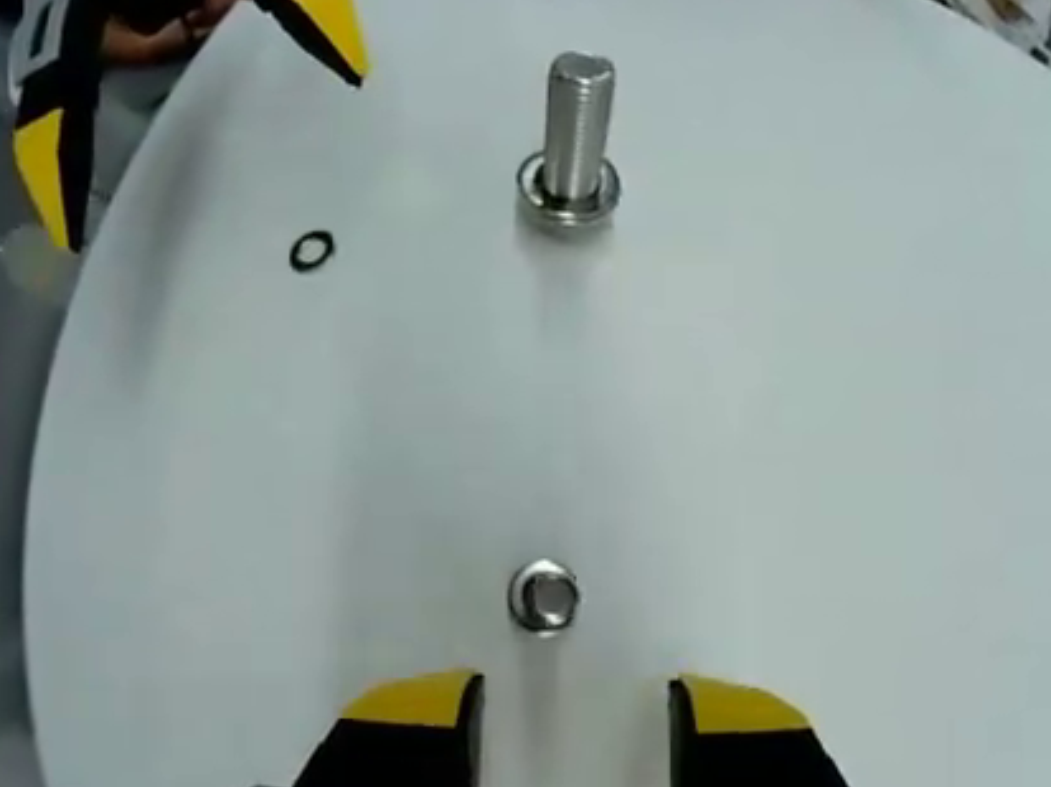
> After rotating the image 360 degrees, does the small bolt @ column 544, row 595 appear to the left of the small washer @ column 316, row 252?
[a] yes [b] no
b
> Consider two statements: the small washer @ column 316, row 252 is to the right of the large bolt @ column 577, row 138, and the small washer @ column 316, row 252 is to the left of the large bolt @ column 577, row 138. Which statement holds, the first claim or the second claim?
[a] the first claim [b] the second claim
b
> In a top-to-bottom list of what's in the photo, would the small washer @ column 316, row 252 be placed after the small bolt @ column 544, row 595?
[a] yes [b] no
b
